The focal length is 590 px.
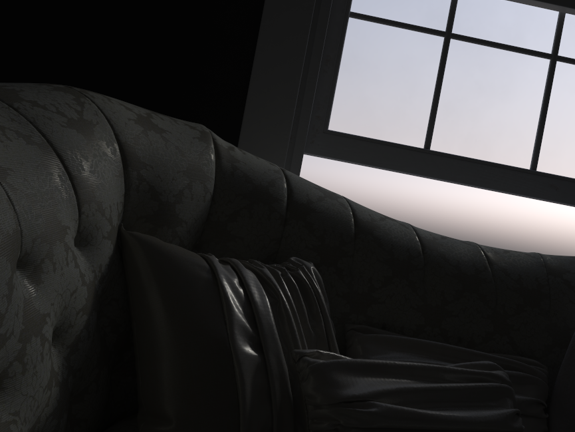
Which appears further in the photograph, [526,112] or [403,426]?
[526,112]

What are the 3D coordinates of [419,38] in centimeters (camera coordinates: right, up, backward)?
(51, 68, -226)

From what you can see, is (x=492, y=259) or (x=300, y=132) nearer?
(x=492, y=259)

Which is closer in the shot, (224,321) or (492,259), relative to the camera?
(224,321)

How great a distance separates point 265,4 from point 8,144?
1.40 m

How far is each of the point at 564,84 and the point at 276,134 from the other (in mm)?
1153

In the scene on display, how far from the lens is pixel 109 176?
3.86 feet

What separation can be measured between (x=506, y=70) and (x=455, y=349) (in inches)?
50.5

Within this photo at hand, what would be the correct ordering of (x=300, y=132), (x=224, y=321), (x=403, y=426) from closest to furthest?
(x=403, y=426), (x=224, y=321), (x=300, y=132)

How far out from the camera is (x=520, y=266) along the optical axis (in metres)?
1.71

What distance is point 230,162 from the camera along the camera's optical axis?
155 cm

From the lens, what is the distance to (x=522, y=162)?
228 cm

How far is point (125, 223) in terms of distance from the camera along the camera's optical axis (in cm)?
127

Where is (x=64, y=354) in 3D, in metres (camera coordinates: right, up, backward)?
(-0.38, -0.24, -1.01)

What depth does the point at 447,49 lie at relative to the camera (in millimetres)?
2257

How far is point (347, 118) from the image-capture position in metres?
2.25

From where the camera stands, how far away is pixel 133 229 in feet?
4.20

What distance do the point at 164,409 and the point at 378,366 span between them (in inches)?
16.4

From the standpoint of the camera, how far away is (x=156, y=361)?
3.63ft

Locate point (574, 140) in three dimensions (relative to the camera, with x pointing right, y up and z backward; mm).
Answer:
(1120, 296, -2292)

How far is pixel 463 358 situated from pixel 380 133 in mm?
1038

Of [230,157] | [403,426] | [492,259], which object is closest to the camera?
[403,426]

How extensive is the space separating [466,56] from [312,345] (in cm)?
147
